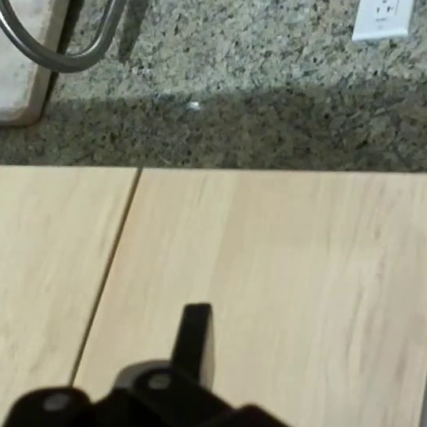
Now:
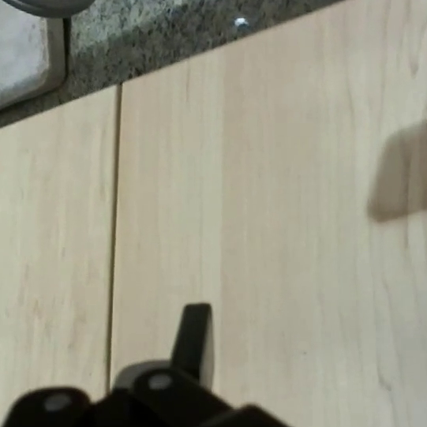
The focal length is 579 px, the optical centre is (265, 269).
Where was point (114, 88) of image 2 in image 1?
[134, 170]
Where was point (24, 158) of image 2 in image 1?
[30, 198]
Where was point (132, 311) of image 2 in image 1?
[105, 352]
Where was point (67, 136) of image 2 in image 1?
[79, 193]
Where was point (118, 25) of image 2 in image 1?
[105, 91]
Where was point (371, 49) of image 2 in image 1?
[350, 209]
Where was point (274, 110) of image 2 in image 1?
[268, 228]
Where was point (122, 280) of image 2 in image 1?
[101, 324]
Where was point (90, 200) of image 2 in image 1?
[88, 251]
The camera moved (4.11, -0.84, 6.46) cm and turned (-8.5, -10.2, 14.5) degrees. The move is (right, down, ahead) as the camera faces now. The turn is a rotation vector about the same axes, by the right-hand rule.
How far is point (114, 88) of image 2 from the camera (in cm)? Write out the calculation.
Match in image 1: (134, 170)
Lens distortion: small
With the camera's turn undone = (134, 170) rotated by (8.5, 10.2, -14.5) degrees = (204, 107)
Shift in x = 204 - 114 = 90 px
Pixels from centre = 204 - 265 = -61 px
Depth = (focal length * move right - pixels from centre * move ahead) / shift = (579 * 4.11 - (-61) * 6.46) / 90 = (2379.69 - (-394.06)) / 90 = 2773.75 / 90 = 30.8 cm
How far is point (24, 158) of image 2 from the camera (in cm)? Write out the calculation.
Match in image 1: (30, 198)
Lens distortion: small
With the camera's turn undone = (30, 198) rotated by (8.5, 10.2, -14.5) degrees = (118, 163)
Shift in x = 118 - 24 = 94 px
Pixels from centre = 118 - 265 = -147 px
Depth = (focal length * move right - pixels from centre * move ahead) / shift = (579 * 4.11 - (-147) * 6.46) / 94 = (2379.69 - (-949.62)) / 94 = 3329.31 / 94 = 35.4 cm
